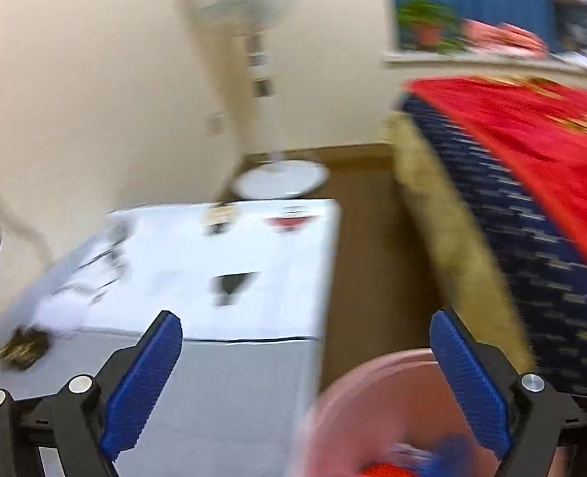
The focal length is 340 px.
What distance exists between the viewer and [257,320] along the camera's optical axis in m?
0.397

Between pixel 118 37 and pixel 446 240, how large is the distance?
0.894 meters

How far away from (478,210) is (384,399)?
0.282 metres

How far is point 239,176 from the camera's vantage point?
1567 millimetres

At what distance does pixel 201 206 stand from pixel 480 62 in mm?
1440

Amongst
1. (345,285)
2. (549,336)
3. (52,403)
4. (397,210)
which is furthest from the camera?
(397,210)

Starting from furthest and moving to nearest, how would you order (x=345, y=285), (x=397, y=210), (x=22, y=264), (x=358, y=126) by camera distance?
(x=358, y=126) > (x=397, y=210) > (x=345, y=285) > (x=22, y=264)

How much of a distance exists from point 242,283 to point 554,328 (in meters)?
0.384

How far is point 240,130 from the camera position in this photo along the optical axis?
159.7 cm

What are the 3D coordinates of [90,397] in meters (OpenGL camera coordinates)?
(-0.052, -0.041, -0.068)

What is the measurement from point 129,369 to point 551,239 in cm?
35.4

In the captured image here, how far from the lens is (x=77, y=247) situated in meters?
0.581

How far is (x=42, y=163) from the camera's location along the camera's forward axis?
48.4 cm

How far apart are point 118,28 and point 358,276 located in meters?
0.966

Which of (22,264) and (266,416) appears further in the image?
(22,264)

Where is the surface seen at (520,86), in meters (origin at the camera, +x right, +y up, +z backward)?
(0.673, 0.445, -0.767)

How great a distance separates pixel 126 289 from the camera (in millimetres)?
494

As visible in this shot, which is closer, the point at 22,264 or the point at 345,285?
the point at 22,264

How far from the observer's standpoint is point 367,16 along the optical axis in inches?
48.57

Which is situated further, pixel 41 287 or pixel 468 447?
pixel 41 287

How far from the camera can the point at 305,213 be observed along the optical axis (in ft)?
1.908

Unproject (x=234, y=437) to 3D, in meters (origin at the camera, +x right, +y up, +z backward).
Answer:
(-0.056, -0.185, -0.274)

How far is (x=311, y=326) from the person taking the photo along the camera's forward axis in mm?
374
